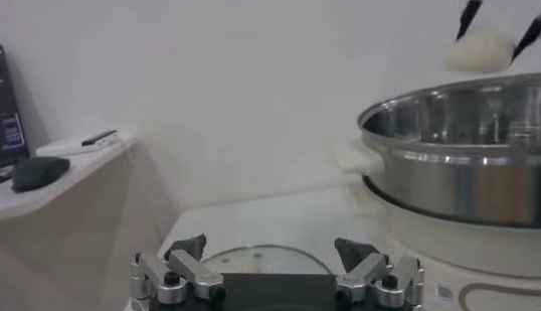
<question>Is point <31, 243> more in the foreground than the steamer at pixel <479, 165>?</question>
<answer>No.</answer>
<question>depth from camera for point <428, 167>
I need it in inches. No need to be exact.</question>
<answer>It's 12 inches away.</answer>
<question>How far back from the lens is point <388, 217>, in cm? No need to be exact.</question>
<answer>Its depth is about 39 centimetres.</answer>
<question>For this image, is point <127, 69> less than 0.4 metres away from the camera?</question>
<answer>No.</answer>
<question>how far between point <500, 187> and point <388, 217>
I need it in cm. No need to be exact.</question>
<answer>Somewhere around 13 centimetres.</answer>
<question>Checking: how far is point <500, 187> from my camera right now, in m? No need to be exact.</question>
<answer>I'd estimate 0.28 metres.</answer>
